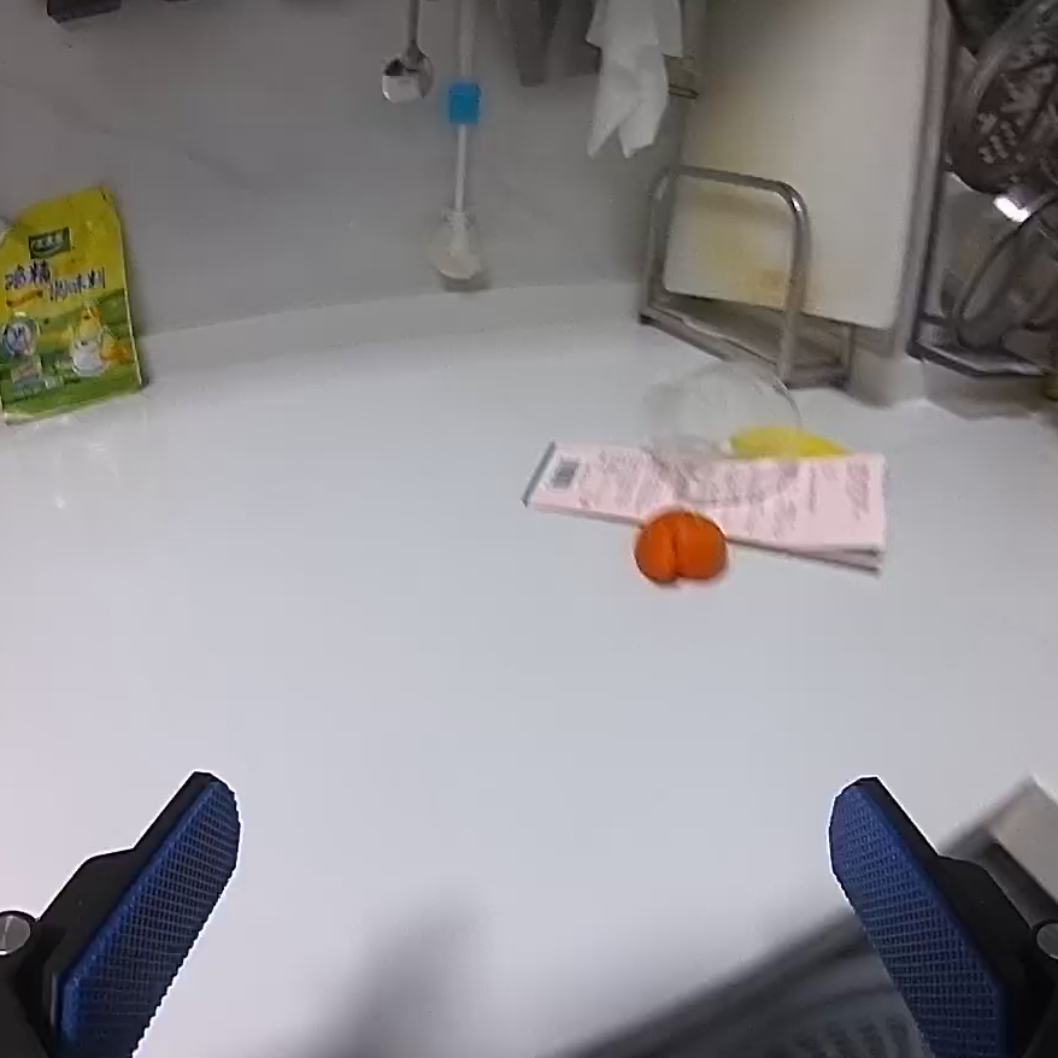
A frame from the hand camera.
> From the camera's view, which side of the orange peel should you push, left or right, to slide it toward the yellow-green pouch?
right
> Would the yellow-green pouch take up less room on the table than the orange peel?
no
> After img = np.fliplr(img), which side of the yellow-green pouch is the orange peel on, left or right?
left
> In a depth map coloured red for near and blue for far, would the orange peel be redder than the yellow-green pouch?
yes
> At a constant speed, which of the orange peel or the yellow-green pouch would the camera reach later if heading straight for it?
the yellow-green pouch
